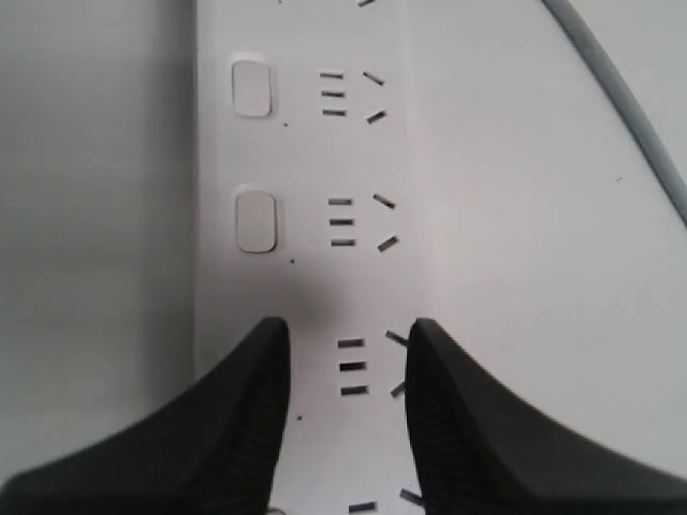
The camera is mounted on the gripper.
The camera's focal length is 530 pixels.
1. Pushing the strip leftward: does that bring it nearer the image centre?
yes
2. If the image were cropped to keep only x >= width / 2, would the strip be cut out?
no
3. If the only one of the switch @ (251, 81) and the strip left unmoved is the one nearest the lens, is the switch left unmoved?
yes
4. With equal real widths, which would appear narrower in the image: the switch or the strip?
the strip
